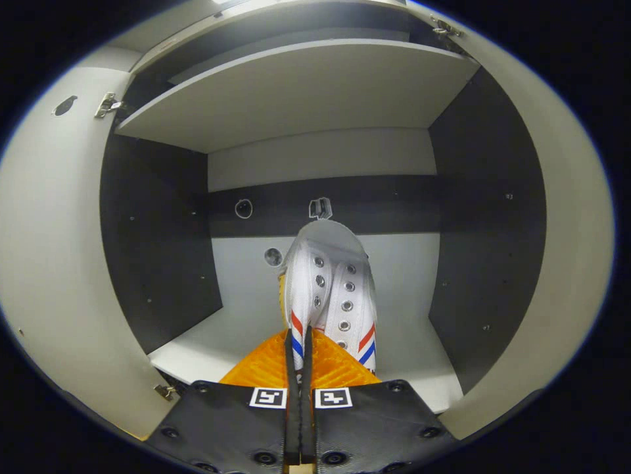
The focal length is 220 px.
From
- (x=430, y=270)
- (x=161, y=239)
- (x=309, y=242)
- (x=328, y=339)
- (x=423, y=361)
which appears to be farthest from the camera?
(x=430, y=270)

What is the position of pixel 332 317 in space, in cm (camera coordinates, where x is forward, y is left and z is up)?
(15.2, -1.4, -7.2)

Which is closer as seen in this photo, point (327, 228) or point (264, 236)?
point (327, 228)

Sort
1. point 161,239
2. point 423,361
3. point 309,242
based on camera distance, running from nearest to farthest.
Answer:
point 309,242 → point 423,361 → point 161,239

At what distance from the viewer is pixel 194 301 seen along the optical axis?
374 millimetres

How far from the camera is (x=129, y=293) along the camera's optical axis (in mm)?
219

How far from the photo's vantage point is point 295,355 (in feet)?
0.341

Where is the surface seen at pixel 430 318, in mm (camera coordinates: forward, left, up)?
(365, -250, -194)

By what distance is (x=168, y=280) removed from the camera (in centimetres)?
31.2

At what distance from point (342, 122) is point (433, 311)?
450 millimetres

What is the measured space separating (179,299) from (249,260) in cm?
18.1

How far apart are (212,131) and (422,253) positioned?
47.3cm

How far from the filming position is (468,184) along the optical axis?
223mm

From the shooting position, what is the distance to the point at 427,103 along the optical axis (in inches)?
8.60

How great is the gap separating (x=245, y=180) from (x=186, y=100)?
0.797ft

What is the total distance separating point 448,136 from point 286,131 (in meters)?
0.295

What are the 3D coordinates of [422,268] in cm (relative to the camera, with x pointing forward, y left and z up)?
(36.9, -21.4, -6.8)

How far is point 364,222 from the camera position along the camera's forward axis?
1.240 feet

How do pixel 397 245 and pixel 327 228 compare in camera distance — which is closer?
pixel 327 228

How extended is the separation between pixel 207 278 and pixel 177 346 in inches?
7.73

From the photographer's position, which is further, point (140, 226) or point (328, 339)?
point (140, 226)

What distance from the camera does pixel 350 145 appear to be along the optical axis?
1.180ft

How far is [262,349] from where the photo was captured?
10.4cm
